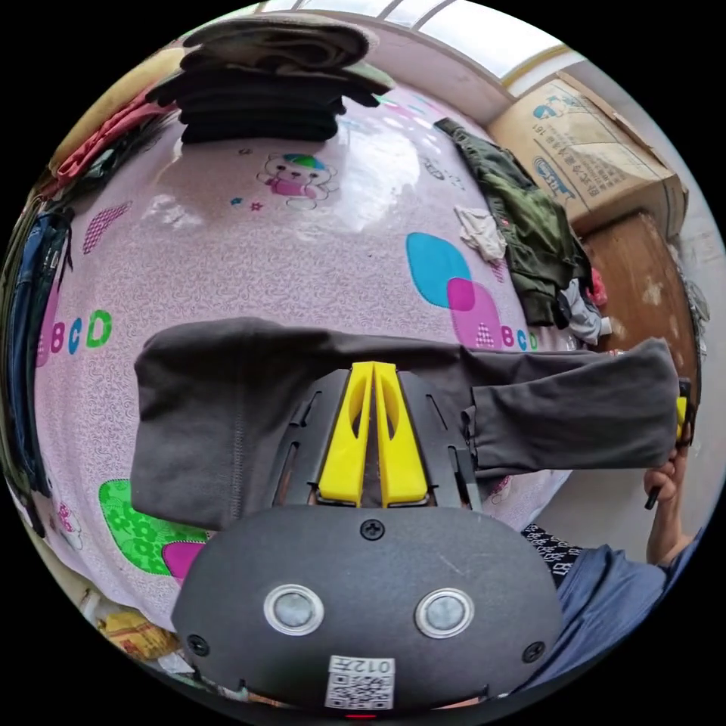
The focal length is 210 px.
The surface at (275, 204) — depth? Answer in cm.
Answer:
Roughly 23.5 cm from the viewpoint.
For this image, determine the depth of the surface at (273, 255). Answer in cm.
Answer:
I'd estimate 22.9 cm.
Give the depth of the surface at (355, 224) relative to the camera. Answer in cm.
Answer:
Looks like 28.1 cm.
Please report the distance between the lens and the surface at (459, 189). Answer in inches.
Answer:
Approximately 16.8 in.
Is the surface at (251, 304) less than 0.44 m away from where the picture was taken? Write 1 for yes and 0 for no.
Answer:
1
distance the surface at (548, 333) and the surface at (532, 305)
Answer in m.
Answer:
roughly 0.167 m
